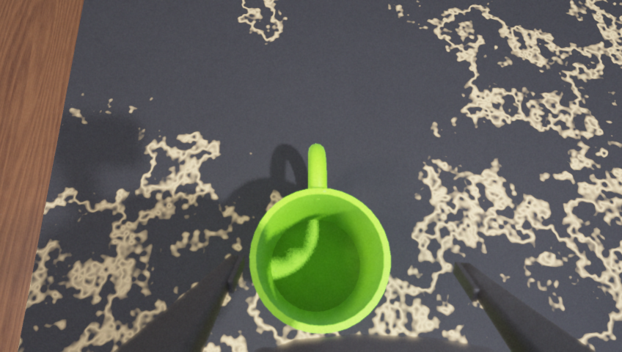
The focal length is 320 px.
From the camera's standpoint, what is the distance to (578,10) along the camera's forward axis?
299mm

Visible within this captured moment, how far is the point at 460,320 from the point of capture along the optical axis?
0.704 ft

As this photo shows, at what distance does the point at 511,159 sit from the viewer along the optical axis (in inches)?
9.89

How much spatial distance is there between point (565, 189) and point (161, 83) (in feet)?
1.081

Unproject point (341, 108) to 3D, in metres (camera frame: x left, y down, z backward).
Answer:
(-0.025, -0.055, -0.263)

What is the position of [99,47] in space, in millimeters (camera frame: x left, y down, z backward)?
(182, -111, -277)

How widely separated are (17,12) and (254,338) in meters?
1.428

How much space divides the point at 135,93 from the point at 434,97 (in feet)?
0.808

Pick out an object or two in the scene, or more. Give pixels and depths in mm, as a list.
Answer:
- mug (320, 256): 222 mm

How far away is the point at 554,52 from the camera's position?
284mm

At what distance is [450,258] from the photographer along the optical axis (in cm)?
22.7

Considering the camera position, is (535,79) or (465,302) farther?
(535,79)

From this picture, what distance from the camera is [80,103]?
0.853 ft

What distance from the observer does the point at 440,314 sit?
8.48 inches

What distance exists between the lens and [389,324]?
0.213 metres

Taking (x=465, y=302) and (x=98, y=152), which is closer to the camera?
(x=465, y=302)

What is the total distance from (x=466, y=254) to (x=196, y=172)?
20.6cm

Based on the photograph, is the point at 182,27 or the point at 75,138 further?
the point at 182,27
